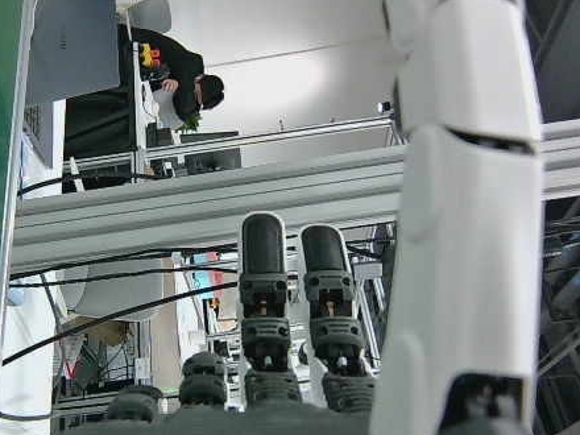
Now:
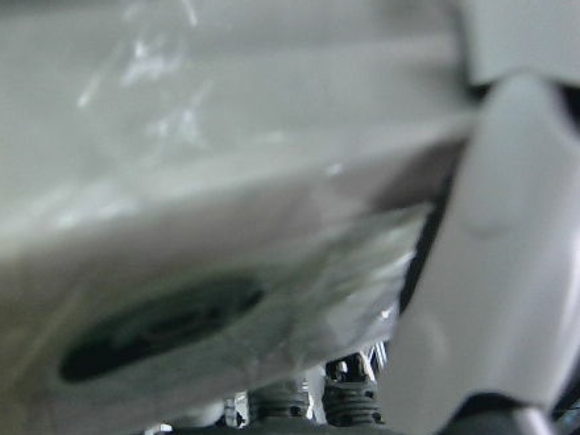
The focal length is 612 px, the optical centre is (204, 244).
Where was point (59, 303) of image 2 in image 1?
out of view
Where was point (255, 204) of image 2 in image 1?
out of view
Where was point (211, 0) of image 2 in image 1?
out of view
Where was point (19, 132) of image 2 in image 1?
out of view
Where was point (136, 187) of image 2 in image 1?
out of view
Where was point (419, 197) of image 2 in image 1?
out of view
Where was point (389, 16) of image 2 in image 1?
out of view
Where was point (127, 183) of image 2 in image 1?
out of view
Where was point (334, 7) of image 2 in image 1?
out of view
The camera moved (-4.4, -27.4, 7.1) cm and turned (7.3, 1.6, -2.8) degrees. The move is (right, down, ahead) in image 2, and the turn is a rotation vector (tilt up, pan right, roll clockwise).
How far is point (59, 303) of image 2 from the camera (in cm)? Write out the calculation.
Same point in image 1: out of view, so can't triangulate
Depth ≈ 17.3 cm
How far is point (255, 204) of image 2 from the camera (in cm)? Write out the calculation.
Same point in image 1: out of view, so can't triangulate
Depth ≈ 16.5 cm
